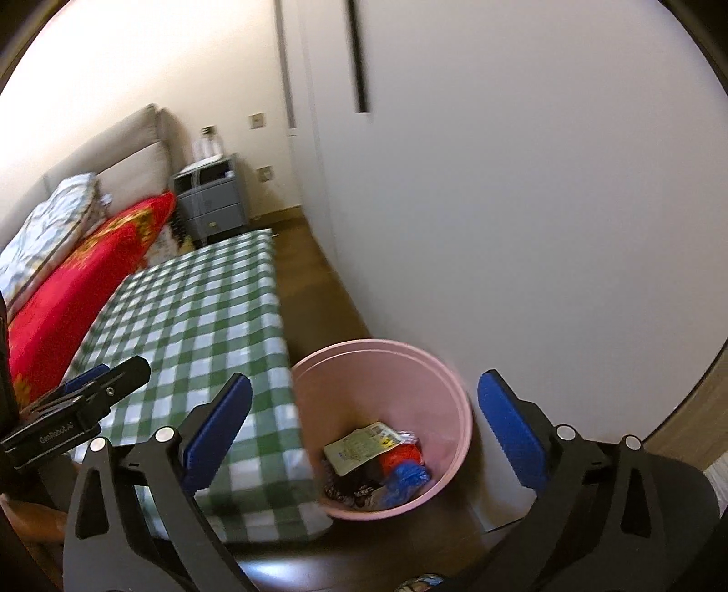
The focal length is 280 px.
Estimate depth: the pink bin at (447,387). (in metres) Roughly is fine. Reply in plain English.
I'd estimate 0.33 m.
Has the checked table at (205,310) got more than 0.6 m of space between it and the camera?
no
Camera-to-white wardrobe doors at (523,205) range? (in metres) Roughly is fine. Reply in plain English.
Estimated at 0.16 m.
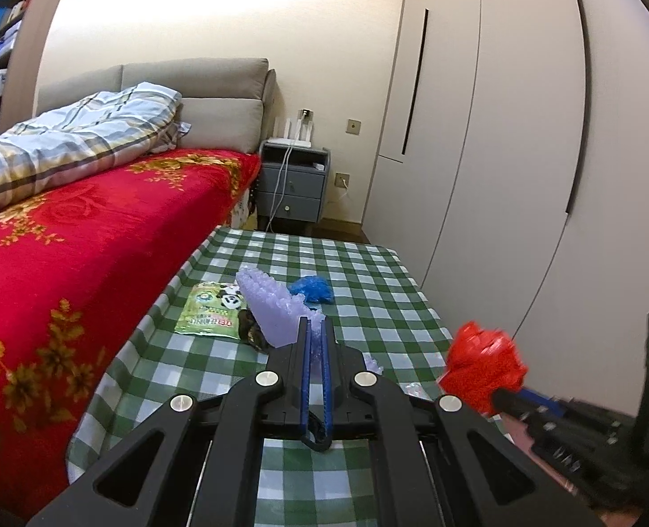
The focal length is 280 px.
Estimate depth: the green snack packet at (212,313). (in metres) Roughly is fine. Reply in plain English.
I'd estimate 0.37 m.
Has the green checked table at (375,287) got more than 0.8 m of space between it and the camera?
no
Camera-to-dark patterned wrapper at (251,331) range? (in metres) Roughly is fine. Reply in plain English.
Estimated at 0.33 m.
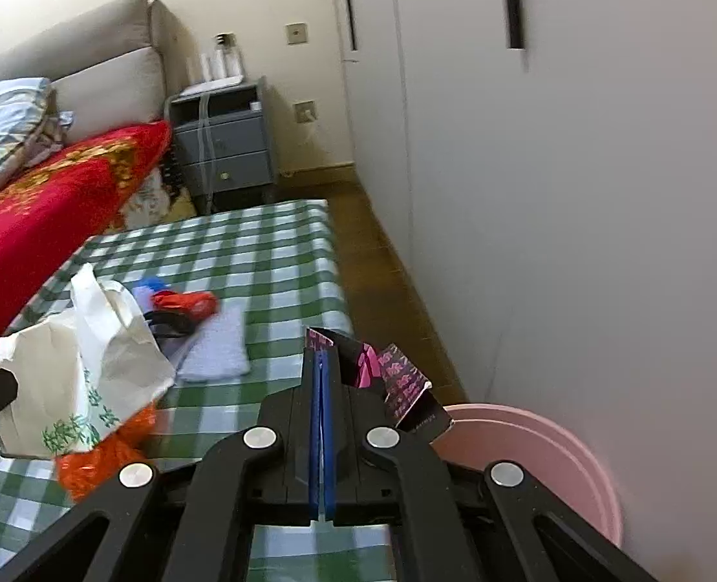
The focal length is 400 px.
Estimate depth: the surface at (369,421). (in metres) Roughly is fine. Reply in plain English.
I'd estimate 0.09 m.
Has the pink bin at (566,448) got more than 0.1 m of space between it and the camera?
yes
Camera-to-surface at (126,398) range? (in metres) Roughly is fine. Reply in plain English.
Estimated at 0.17 m.
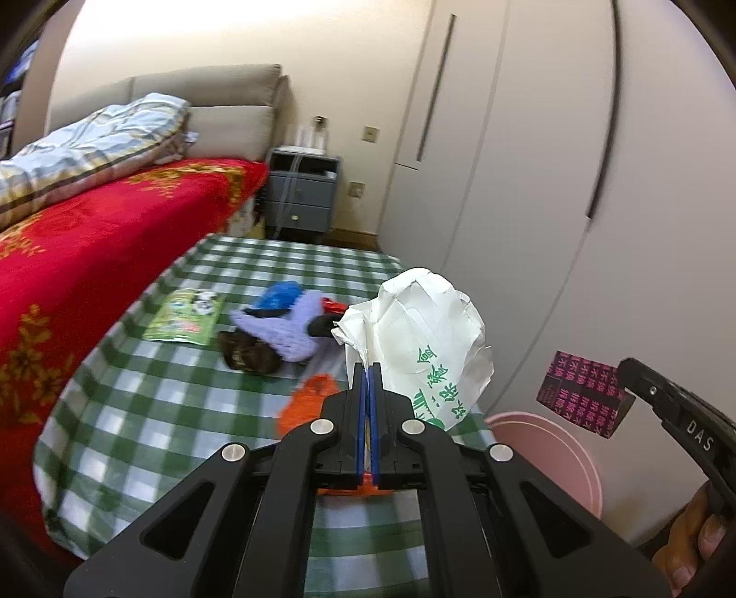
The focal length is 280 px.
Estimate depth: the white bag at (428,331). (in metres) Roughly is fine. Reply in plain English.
I'd estimate 0.16 m.
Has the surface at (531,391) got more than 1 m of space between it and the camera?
no
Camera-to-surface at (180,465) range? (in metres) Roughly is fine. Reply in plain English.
Estimated at 0.18 m.
